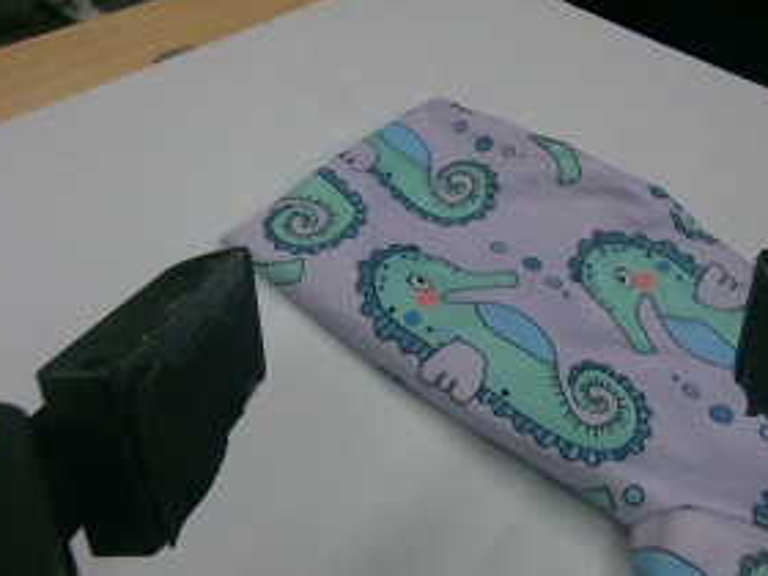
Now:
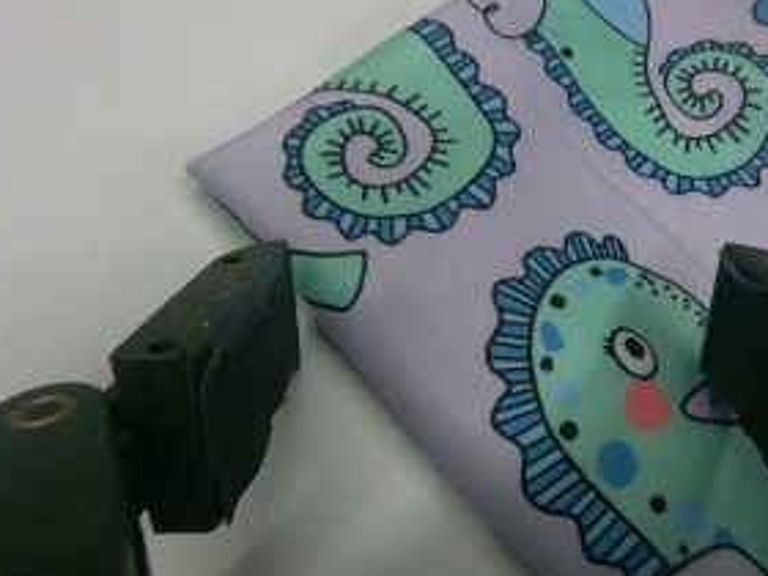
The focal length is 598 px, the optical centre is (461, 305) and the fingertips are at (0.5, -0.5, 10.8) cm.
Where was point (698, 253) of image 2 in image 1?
[454, 248]
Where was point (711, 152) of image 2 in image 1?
[461, 208]
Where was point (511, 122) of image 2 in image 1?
[363, 204]
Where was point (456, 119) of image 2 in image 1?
[339, 206]
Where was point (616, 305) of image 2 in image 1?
[413, 267]
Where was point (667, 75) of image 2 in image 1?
[439, 178]
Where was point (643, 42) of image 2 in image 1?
[428, 166]
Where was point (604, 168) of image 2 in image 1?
[409, 219]
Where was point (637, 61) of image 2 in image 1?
[425, 174]
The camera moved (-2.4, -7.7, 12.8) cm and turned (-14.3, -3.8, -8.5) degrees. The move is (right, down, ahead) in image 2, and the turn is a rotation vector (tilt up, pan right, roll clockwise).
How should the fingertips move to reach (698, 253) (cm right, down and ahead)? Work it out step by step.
Match in image 1: (454, 248)
Lens distortion: small
Corrected for the turn = (454, 248) rotated by (14.3, 3.8, 8.5) degrees = (515, 93)
Shift in x = 515 - 698 = -183 px
Pixels from centre = 515 - 461 = 54 px
Depth = (focal length · move right - pixels from centre · move ahead) / shift = (598 · (-2.4) - 54 · 12.8) / (-183) = (-1435.2 - 691.2) / (-183) = -2126.4 / (-183) = 11.6 cm
Right of the camera = (x - centre x) · depth / focal length = (698 - 461) · 11.6 / 598 = 4.6 cm
Down from the camera = (y - centre y) · depth / focal length = (253 - 305) · 11.6 / 598 = -1.0 cm
Offset = (right, down, depth) - fingertips = (4.6, -1.0, 11.6) - (0.5, -0.5, 10.8) = (4.1, -0.5, 0.8) cm
Between the fingers? maybe
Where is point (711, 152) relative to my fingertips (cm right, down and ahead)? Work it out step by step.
Match in image 1: (461, 208)
Lens distortion: small
Corrected for the turn = (461, 208) rotated by (14.3, 3.8, 8.5) degrees = (530, 49)
Shift in x = 530 - 711 = -181 px
Pixels from centre = 530 - 461 = 69 px
Depth = (focal length · move right - pixels from centre · move ahead) / shift = (598 · (-2.4) - 69 · 12.8) / (-181) = (-1435.2 - 883.2) / (-181) = -2318.4 / (-181) = 12.8 cm
Right of the camera = (x - centre x) · depth / focal length = (711 - 461) · 12.8 / 598 = 5.4 cm
Down from the camera = (y - centre y) · depth / focal length = (152 - 305) · 12.8 / 598 = -3.3 cm
Offset = (right, down, depth) - fingertips = (5.4, -3.3, 12.8) - (0.5, -0.5, 10.8) = (4.9, -2.8, 2.0) cm
Between the fingers? no
